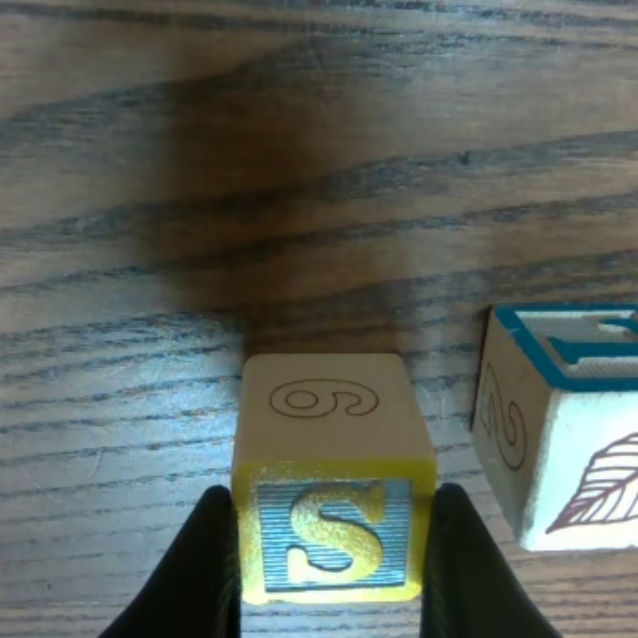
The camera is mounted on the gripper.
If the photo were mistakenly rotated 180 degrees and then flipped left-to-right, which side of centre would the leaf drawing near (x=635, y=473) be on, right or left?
Right.
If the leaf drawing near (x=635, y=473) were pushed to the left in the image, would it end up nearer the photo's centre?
Yes.
